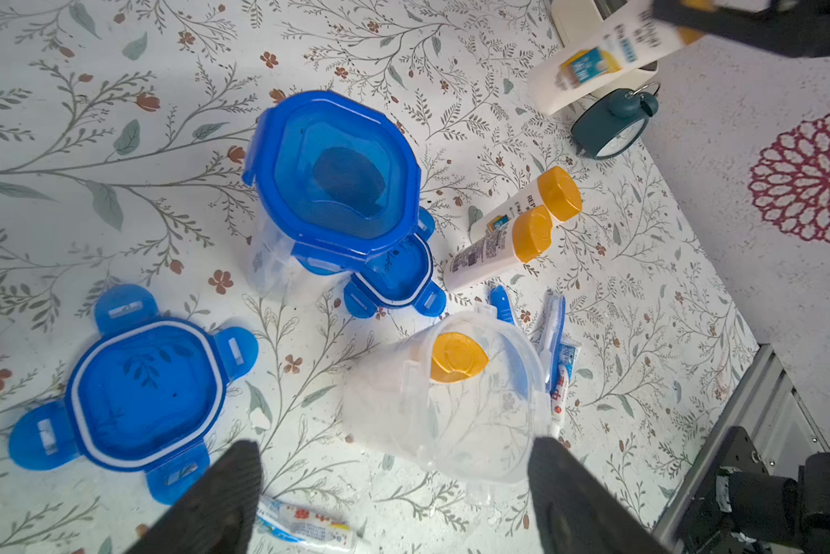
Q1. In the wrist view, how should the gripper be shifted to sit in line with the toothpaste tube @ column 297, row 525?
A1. 2.7in to the left, 6.6in down

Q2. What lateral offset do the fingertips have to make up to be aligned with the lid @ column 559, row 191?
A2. 5.0in to the right

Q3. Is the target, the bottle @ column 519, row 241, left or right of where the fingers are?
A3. right

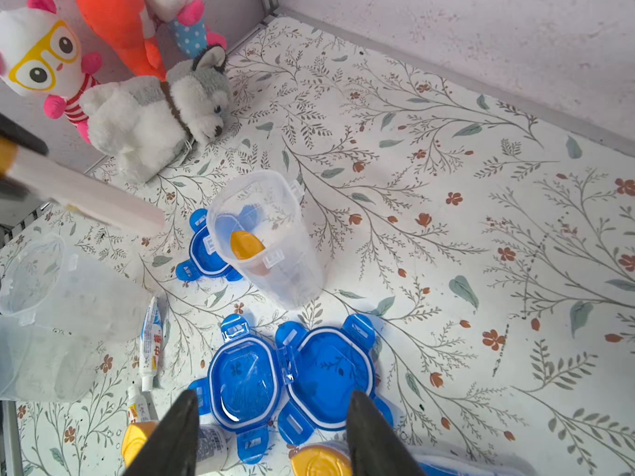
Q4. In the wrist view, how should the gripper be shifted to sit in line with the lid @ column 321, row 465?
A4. 1.1in to the right, 4.1in down

